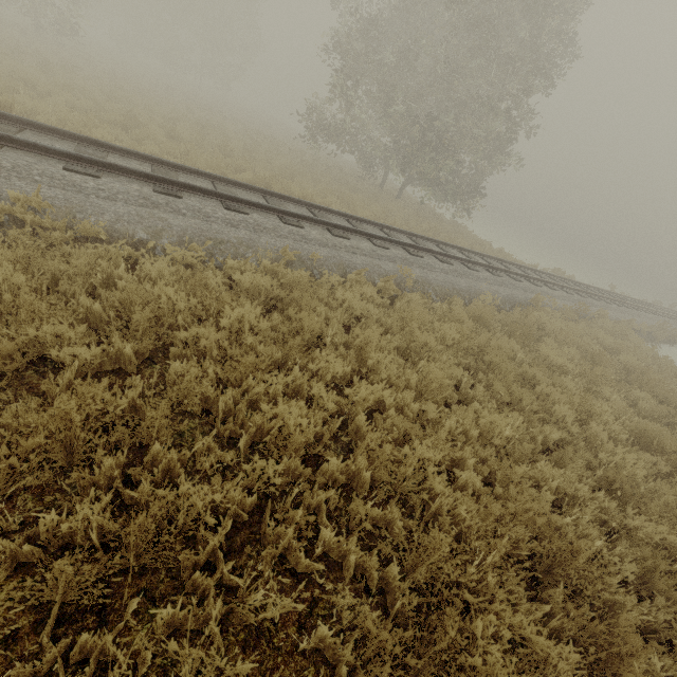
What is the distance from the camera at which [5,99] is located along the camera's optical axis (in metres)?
7.77

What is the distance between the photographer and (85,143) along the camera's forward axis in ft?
24.1

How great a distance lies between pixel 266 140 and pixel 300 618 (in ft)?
81.4

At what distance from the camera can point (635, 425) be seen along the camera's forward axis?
22.3ft

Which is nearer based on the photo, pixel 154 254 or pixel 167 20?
pixel 154 254

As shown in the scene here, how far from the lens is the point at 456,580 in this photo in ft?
9.44

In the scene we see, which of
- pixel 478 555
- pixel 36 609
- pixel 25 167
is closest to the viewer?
pixel 36 609

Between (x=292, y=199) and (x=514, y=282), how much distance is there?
350 inches

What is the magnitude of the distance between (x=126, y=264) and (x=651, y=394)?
39.3 feet

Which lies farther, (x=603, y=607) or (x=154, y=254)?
(x=154, y=254)

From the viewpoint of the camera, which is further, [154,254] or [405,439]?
[154,254]

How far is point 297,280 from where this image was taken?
6.20m

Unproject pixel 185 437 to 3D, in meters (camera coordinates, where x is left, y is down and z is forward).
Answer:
(1.55, 1.00, 3.43)

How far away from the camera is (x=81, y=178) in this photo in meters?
6.00

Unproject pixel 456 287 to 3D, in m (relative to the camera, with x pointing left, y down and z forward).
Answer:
(-3.49, -1.52, 10.02)

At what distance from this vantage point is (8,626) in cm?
201

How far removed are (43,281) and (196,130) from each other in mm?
14937

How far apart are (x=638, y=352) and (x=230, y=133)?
893 inches

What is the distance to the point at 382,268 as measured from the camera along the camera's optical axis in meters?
8.76

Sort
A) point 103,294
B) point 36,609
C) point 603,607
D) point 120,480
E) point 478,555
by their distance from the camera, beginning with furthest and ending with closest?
point 103,294 → point 603,607 → point 478,555 → point 120,480 → point 36,609

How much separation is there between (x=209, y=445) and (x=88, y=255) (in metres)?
3.30

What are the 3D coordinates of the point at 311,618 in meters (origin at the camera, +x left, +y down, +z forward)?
(0.21, 2.14, 2.58)
